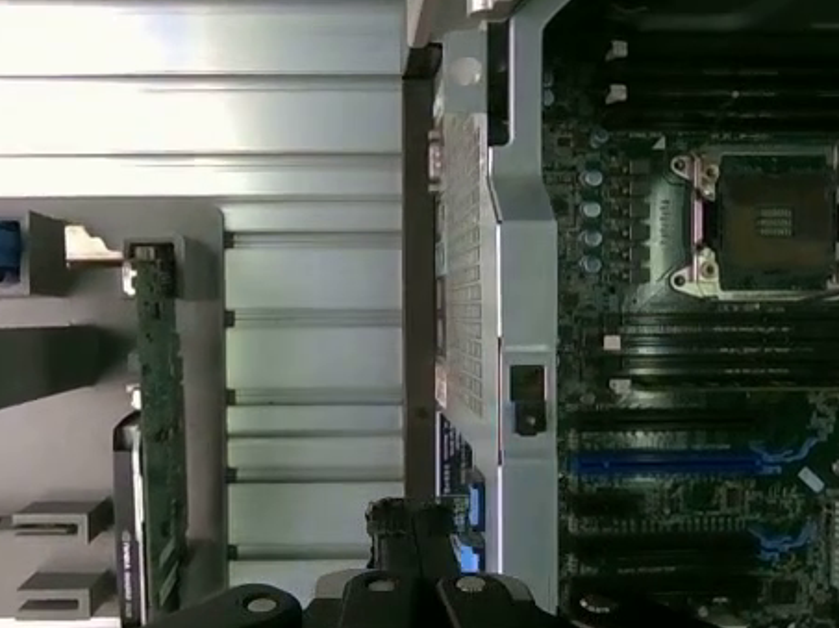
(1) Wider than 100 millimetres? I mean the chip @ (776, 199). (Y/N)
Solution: N
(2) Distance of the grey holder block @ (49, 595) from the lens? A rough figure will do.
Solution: 341 millimetres or so.
